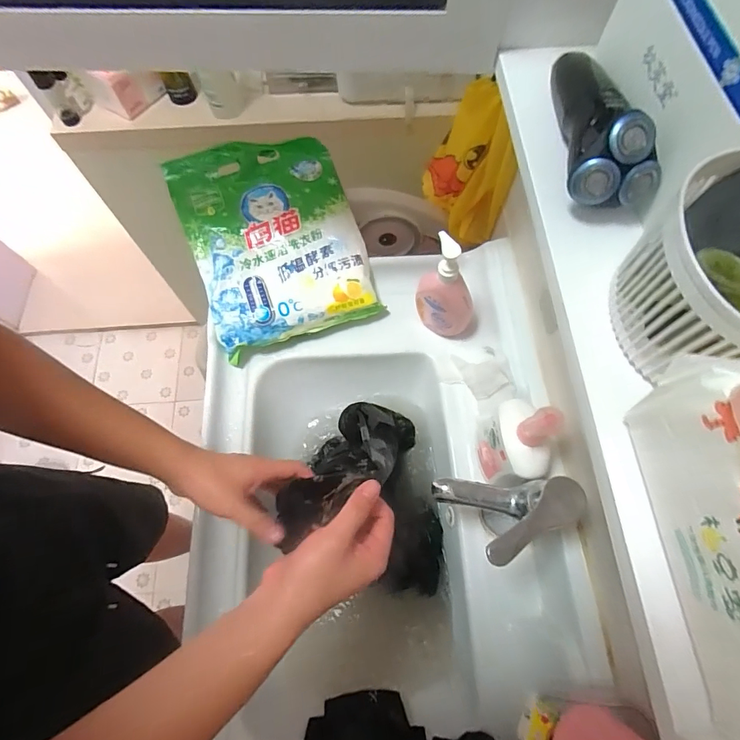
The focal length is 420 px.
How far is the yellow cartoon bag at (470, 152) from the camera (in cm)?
68.6
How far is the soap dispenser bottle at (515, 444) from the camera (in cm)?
52.4
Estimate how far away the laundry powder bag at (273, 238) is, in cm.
68.3
